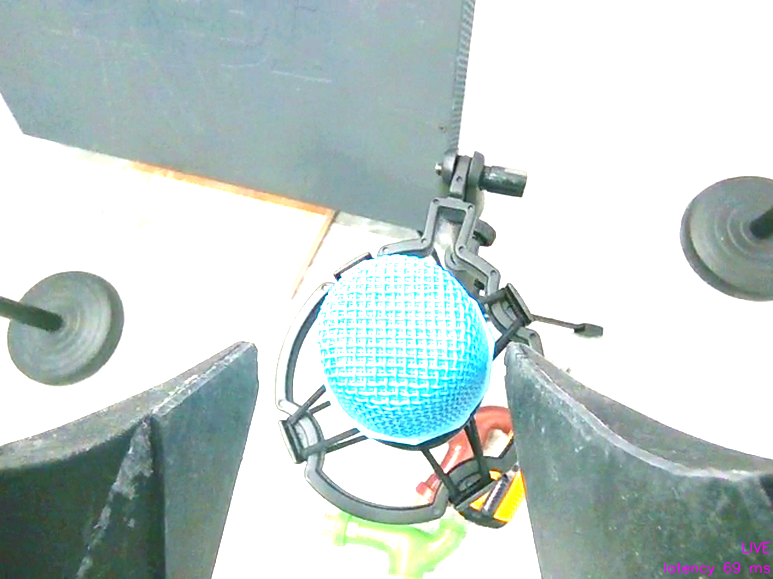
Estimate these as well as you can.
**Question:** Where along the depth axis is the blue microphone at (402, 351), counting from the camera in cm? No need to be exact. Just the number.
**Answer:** 12

